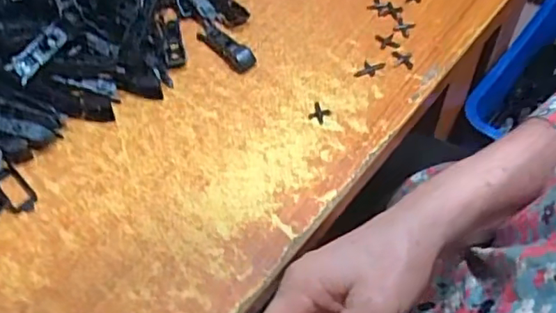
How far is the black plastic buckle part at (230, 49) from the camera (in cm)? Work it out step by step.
Endpoints: (204, 25), (252, 69)
Actual size ≈ 6.0 cm
Apparent size = sqrt((252 - 204)^2 + (69 - 25)^2) = 65 px
Focal length ≈ 560 px
Distance from the camera = focal length * actual size / apparent size = 560 * 6.0 / 65 = 51.7 cm
